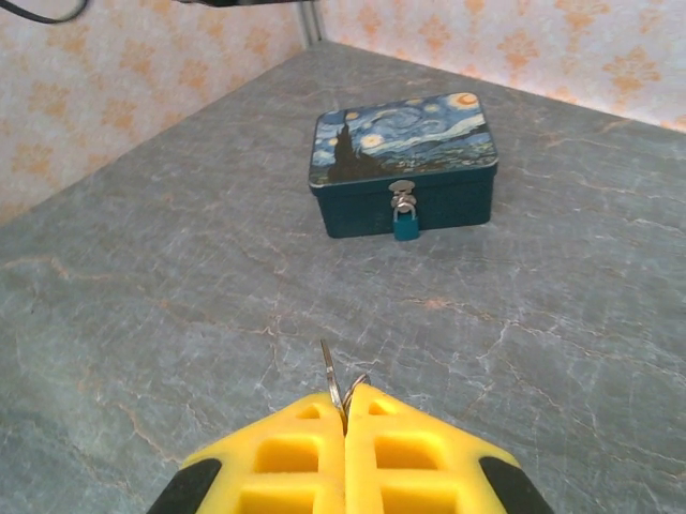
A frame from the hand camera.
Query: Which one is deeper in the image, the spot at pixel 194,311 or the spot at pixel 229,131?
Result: The spot at pixel 229,131.
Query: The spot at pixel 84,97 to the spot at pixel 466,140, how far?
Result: That's roughly 57.9 cm.
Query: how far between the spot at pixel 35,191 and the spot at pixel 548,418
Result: About 74.3 cm apart.
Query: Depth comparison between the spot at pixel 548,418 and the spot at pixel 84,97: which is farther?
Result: That's the spot at pixel 84,97.
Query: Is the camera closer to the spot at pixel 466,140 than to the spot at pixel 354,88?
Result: yes
